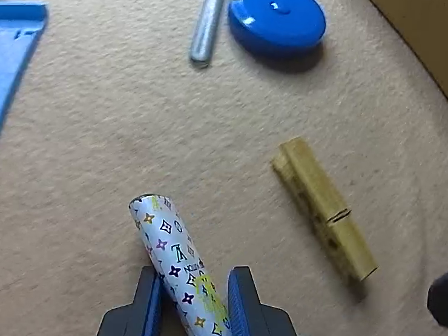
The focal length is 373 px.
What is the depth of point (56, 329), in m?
0.12
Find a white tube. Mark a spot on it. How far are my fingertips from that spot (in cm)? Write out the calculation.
Where the fingertips would meet: at (192, 280), depth: about 13.1 cm
White tube: at (188, 296), depth: about 10.9 cm
Ahead = object depth - fingertip depth = 10.9 - 13.1 = -2.2 cm
Right of the fingertips: about -0.1 cm
Down from the fingertips: about -0.1 cm
Total distance = sqrt(ahead^2 + right^2 + down^2) = sqrt((-2.2)^2 + (-0.1)^2 + (-0.1)^2) = 2.2 cm
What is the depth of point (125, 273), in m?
0.13
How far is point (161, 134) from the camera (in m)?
0.15
